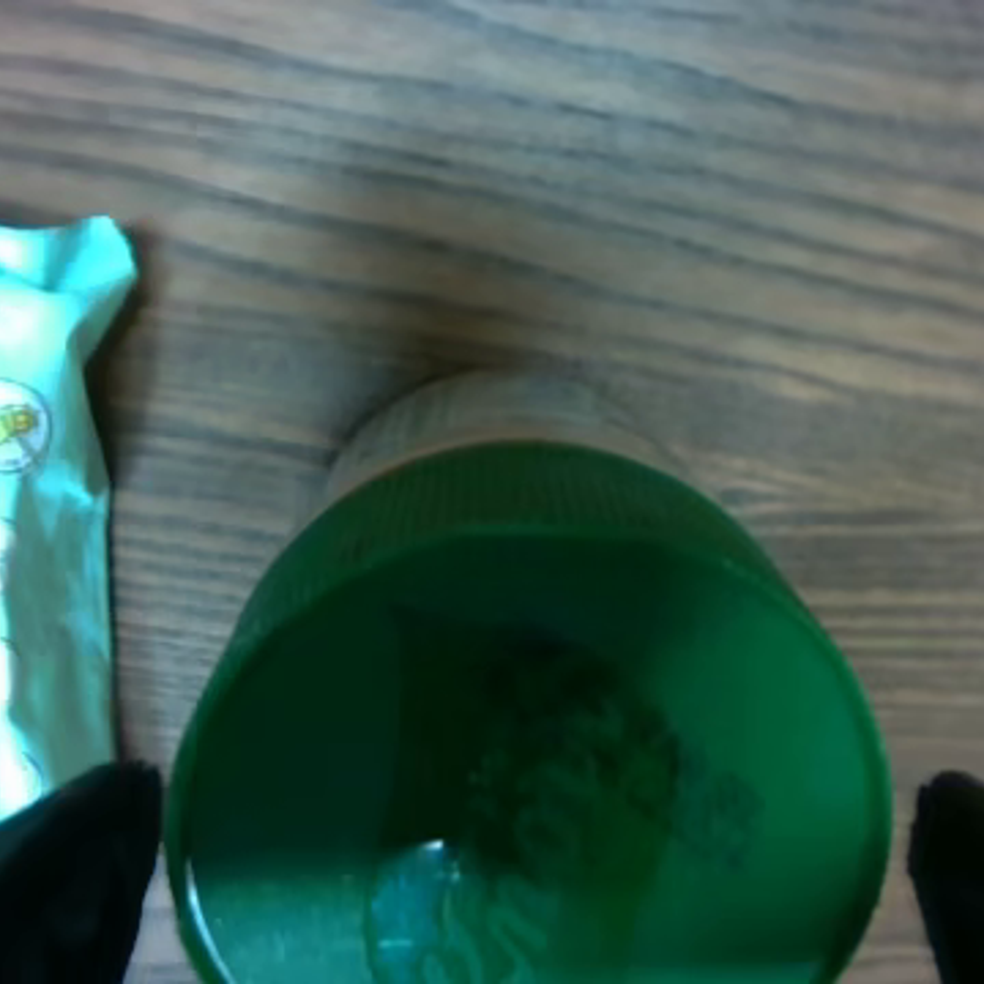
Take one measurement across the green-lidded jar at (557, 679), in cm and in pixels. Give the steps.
Actual size ≈ 5.6 cm
Edges: (214, 679), (854, 679)
Apparent size = 854 − 214 = 640 px
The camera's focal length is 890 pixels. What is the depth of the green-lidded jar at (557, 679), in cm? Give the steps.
Distance from the camera = focal length × actual size ÷ apparent size = 890 × 5.6 ÷ 640 = 7.8 cm
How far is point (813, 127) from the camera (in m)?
0.14
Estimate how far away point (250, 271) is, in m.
0.14
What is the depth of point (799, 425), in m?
0.16
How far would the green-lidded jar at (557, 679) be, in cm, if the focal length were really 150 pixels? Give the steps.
Distance from the camera = focal length × actual size ÷ apparent size = 150 × 5.6 ÷ 640 = 1.3 cm
